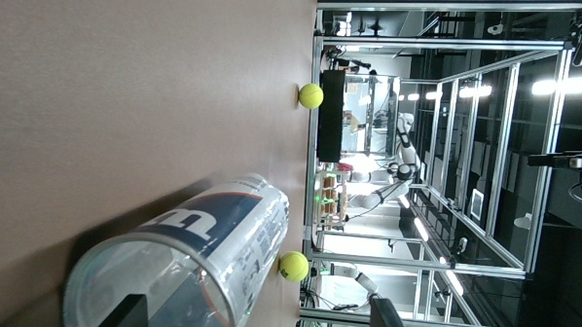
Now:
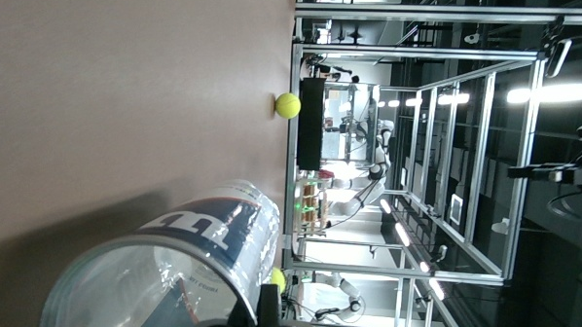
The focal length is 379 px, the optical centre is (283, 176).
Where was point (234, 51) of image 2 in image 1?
[265, 41]
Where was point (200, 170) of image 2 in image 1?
[237, 151]
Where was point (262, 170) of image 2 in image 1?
[287, 160]
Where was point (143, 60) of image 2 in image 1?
[196, 46]
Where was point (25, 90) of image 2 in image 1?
[118, 67]
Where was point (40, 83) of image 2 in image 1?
[127, 61]
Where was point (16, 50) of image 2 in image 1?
[113, 33]
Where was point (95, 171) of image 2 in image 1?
[162, 141]
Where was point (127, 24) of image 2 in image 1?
[185, 14]
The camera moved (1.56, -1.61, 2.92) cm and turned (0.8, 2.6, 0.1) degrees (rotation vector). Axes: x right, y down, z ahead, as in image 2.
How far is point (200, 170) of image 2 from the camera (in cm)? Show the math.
In image 1: (237, 151)
Lens distortion: small
Without the rotation = (237, 151) rotated by (-0.8, -2.6, -0.1) degrees = (219, 156)
Disparity in x = 219 - 200 = 19 px
Pixels from centre = 219 - 283 = -64 px
Depth = (focal length * move right - pixels from centre * move ahead) / disparity = (379 * 1.56 - (-64) * 2.92) / 19 = (591.24 - (-186.88)) / 19 = 778.12 / 19 = 41.0 cm
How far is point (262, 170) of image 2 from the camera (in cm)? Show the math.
In image 1: (287, 160)
Lens distortion: small
Without the rotation = (287, 160) rotated by (-0.8, -2.6, -0.1) degrees = (270, 165)
Disparity in x = 270 - 262 = 8 px, too small to triangulate
Depth ~ 83.2 cm
